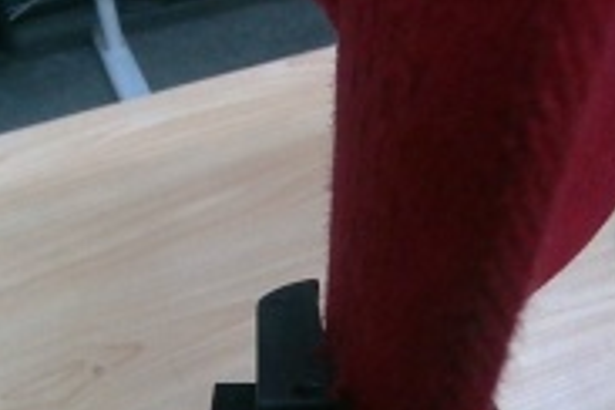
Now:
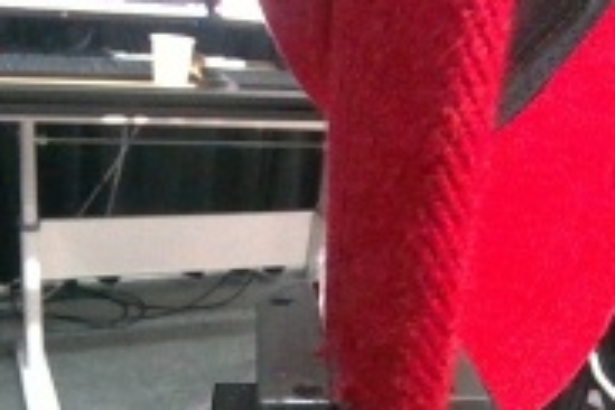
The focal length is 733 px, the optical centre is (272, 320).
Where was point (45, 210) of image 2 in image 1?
out of view
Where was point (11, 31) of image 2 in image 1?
out of view
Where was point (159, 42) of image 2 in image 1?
out of view
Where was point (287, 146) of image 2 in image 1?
out of view
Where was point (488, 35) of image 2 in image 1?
moved
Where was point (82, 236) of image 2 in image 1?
out of view
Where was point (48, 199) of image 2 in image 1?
out of view
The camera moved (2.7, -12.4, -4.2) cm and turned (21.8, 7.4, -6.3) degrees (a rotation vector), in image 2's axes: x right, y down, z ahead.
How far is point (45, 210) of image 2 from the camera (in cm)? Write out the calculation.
Match in image 1: out of view, so can't triangulate
Estimated depth: about 178.3 cm
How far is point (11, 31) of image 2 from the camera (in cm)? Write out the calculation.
Match in image 1: out of view, so can't triangulate
Estimated depth: about 140.6 cm
